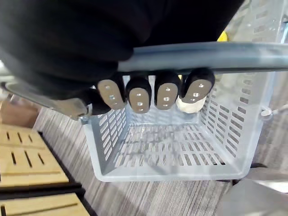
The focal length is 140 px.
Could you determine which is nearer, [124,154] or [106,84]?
[106,84]

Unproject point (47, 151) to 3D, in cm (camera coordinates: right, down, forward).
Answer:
(-73.8, 30.6, 108.3)

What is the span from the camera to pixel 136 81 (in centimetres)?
7.7

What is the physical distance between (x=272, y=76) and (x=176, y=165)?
18.7 centimetres

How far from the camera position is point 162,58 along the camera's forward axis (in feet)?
0.235

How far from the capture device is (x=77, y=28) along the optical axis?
4.5 centimetres

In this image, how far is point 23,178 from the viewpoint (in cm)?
77.6

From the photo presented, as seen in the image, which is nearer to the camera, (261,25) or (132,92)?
(132,92)

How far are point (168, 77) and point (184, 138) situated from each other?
270 mm

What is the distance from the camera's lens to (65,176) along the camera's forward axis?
949mm

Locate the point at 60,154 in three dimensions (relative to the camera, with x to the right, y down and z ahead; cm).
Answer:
(-64.5, 33.4, 110.7)

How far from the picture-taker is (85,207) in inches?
35.13

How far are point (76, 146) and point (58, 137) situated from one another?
23.5 centimetres

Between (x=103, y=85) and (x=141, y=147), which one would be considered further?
(x=141, y=147)

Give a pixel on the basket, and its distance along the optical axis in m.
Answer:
(180,152), 0.278 m

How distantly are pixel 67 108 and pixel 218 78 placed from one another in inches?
10.69

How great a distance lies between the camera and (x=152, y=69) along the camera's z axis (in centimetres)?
7.6

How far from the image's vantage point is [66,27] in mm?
44
